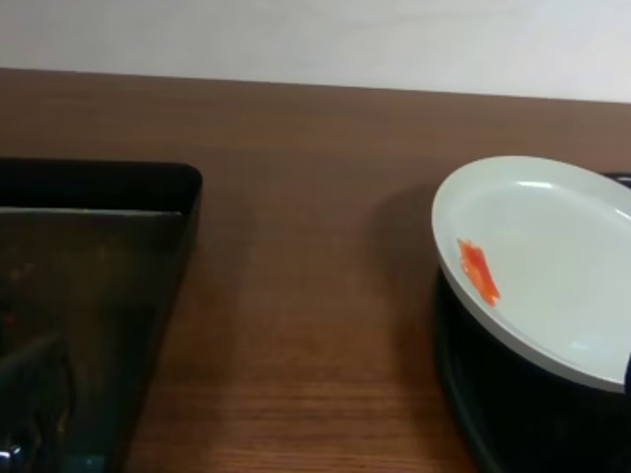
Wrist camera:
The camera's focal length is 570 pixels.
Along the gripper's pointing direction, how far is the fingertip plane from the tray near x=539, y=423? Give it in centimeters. 12.0 cm
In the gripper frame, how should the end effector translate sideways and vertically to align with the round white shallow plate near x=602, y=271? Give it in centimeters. 15.7 cm to the right, 14.9 cm down
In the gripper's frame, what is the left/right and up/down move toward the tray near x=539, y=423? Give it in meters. 0.090 m to the right, 0.164 m down
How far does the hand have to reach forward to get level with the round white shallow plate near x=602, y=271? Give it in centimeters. 22.2 cm
